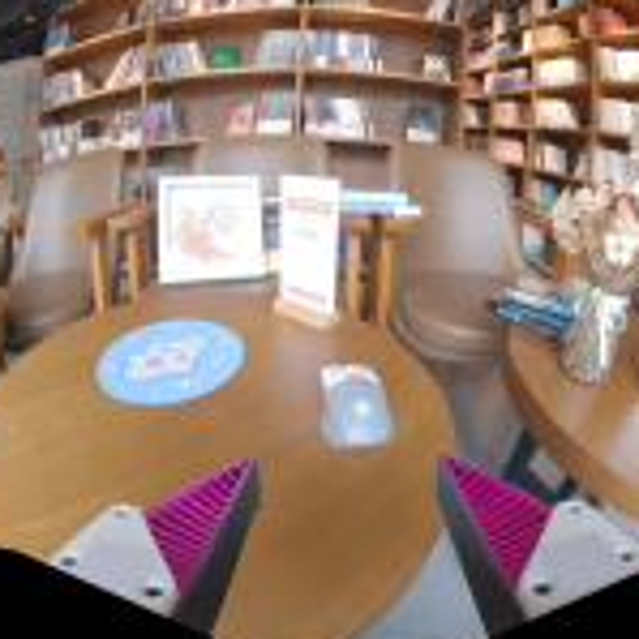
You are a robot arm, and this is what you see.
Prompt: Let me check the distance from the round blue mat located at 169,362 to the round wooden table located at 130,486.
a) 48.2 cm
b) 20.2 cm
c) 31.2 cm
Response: b) 20.2 cm

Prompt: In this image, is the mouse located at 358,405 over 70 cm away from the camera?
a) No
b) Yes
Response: a) No

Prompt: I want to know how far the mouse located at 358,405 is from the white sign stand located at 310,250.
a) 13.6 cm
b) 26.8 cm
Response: b) 26.8 cm

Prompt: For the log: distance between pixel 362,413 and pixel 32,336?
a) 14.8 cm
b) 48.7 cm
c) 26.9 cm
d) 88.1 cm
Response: d) 88.1 cm

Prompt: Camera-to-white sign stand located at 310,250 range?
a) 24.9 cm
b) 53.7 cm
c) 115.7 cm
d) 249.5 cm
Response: b) 53.7 cm

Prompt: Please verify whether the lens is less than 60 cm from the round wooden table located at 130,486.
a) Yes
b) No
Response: a) Yes

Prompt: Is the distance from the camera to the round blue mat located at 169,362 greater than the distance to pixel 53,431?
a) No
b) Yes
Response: b) Yes

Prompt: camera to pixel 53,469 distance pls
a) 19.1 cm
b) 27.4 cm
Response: b) 27.4 cm

